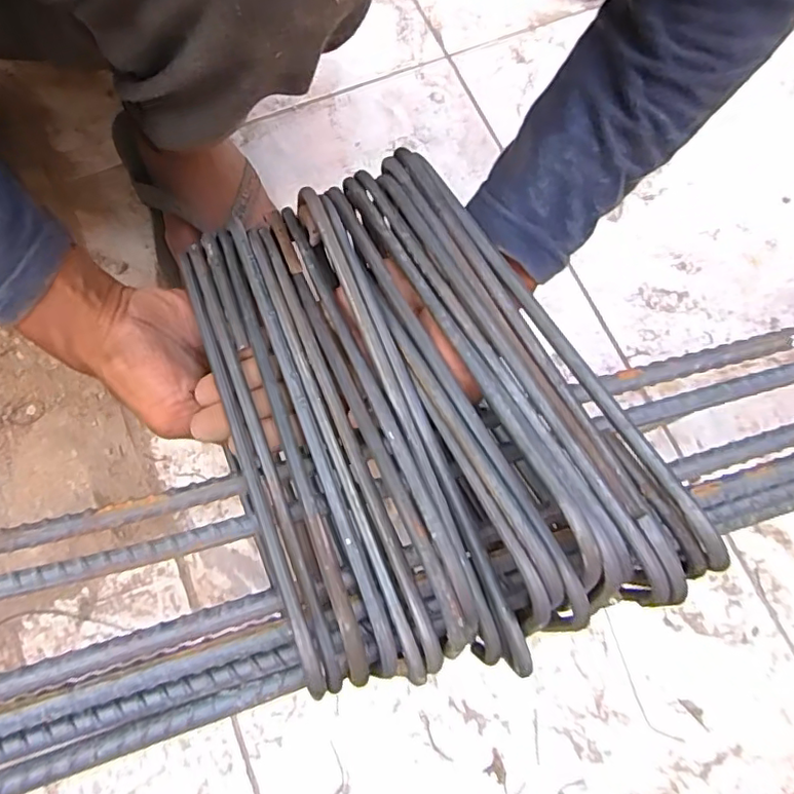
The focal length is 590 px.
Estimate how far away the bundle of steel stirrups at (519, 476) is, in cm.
28.2
